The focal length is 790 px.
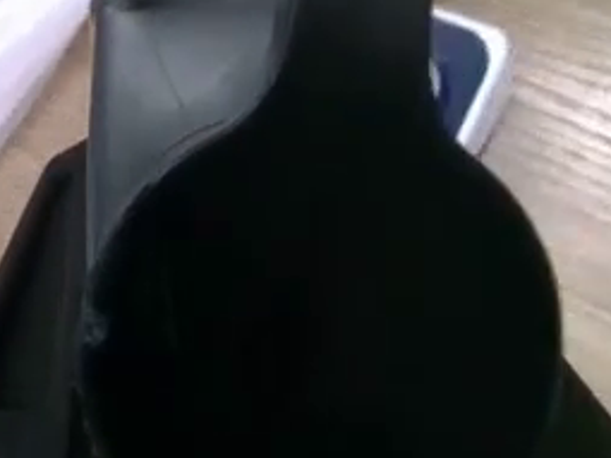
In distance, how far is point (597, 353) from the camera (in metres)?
0.295

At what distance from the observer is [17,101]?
0.326 metres

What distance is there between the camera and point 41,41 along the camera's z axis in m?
0.308

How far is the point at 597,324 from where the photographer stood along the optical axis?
29.6 centimetres

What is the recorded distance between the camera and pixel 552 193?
11.94 inches

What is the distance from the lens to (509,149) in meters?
0.308
